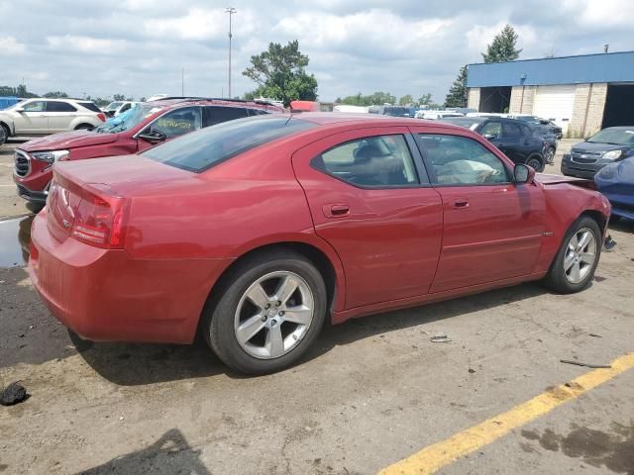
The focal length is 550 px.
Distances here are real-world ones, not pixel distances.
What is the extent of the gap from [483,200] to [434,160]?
0.50m

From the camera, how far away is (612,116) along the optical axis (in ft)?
145

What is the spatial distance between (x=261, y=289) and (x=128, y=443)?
1.05 m

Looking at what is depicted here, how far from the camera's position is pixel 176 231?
2.86m

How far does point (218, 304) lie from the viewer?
307 centimetres

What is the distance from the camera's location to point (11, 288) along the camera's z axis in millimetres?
4633

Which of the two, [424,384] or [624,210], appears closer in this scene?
[424,384]

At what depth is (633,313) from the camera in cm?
471

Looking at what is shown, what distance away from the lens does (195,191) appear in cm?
301

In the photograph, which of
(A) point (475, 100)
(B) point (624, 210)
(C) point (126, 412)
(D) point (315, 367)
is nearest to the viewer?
(C) point (126, 412)

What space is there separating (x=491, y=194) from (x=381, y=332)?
1.34m

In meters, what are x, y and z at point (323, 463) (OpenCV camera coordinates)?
(0.03, 1.04, 2.55)

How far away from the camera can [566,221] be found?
188 inches

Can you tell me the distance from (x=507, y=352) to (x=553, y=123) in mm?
39607

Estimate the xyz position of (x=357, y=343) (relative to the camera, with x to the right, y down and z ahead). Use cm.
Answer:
(28, 74, 386)

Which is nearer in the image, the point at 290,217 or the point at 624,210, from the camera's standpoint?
the point at 290,217

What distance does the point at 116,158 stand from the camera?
393 centimetres

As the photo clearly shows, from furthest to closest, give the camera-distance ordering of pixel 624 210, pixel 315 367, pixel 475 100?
pixel 475 100
pixel 624 210
pixel 315 367

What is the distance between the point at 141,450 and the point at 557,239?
376 centimetres

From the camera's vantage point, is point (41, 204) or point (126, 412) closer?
point (126, 412)

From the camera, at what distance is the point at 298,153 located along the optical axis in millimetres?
3426

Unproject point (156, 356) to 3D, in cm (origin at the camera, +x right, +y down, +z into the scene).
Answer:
(-102, 76, 352)

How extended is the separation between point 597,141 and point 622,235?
7137 millimetres
